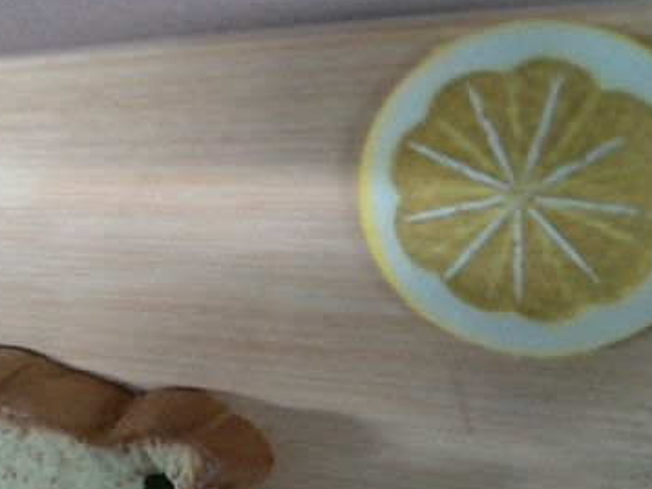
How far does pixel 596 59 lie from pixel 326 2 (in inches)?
1.99

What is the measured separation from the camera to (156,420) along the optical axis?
153mm

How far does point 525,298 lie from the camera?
0.427 feet

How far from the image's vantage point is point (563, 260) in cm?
12.6

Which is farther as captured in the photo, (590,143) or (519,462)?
(519,462)

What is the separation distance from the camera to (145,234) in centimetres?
15.1

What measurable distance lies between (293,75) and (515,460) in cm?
8.8

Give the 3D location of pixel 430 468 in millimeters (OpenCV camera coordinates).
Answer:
(22, 47, 151)

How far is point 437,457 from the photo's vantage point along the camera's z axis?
0.150 m

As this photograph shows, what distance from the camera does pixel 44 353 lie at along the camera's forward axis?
0.170 m

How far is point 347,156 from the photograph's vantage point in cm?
13.4

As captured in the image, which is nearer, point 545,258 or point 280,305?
point 545,258

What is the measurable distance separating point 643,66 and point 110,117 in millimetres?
98

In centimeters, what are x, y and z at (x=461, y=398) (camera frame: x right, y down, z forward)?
(2.6, 3.1, 14.4)

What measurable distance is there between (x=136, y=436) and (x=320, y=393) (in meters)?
0.042

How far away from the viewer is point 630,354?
5.22 inches

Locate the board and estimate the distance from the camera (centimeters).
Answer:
[110,219], 15.2 centimeters
